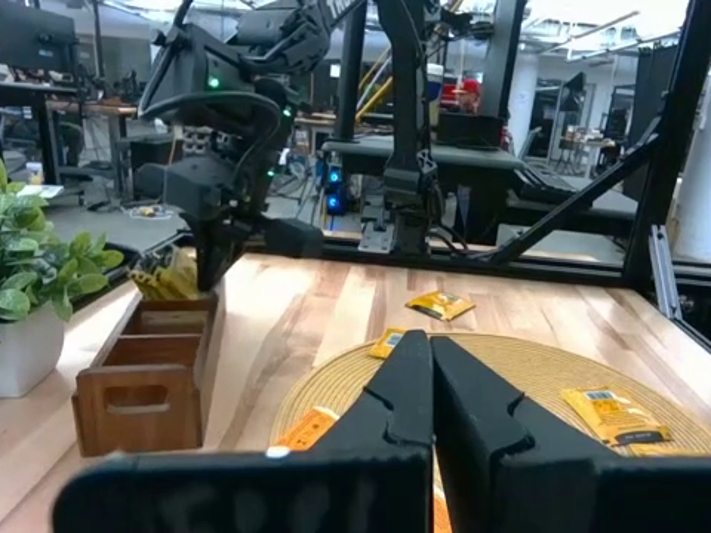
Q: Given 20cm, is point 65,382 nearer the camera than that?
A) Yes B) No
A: B) No
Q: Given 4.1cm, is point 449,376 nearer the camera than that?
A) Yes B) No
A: B) No
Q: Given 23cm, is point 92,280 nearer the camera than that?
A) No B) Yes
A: A) No
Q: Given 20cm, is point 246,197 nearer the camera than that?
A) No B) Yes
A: A) No
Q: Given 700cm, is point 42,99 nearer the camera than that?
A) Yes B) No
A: A) Yes
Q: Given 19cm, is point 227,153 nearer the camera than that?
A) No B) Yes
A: A) No
